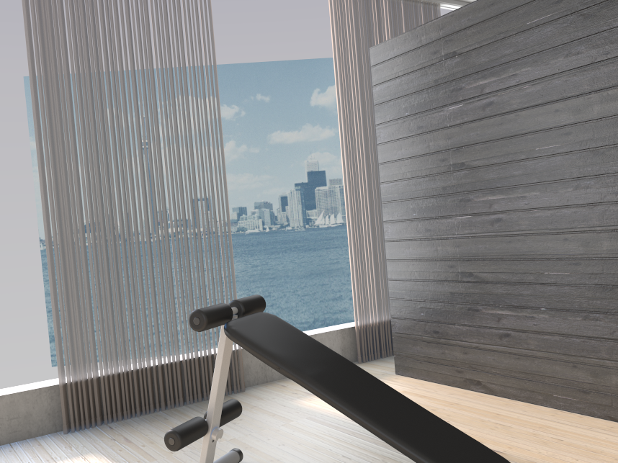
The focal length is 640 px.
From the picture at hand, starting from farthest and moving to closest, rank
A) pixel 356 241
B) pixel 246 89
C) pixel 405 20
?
pixel 246 89 > pixel 405 20 > pixel 356 241

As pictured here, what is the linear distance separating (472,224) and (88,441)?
235 centimetres

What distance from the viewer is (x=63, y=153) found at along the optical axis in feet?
11.7

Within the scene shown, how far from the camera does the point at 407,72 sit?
3.89 metres

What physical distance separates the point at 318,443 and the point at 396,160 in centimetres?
187

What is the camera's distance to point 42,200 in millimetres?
3482

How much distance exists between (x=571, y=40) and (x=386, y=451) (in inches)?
81.0

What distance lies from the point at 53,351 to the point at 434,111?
3275cm

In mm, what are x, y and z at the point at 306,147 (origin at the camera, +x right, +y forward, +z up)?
(-122, 33402, 4380)

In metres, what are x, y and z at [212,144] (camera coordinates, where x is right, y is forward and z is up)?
(-0.60, 4.04, 0.55)

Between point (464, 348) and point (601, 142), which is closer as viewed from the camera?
point (601, 142)

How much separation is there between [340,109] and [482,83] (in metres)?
1.38

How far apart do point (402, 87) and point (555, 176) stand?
1.23m

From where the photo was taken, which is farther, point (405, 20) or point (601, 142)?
point (405, 20)

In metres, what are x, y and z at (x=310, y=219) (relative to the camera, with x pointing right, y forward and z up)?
(0.10, 33.40, 0.60)

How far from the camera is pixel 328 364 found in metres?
2.34

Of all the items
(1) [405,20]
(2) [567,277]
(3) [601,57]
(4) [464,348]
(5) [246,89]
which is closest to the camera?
(3) [601,57]

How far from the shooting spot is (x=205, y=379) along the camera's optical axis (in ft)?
13.2

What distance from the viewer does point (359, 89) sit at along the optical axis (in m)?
4.73

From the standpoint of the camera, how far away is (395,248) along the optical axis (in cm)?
410

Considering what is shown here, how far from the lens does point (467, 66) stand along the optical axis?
349 cm

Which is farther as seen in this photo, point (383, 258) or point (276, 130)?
point (276, 130)

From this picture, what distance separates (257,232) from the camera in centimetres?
3324
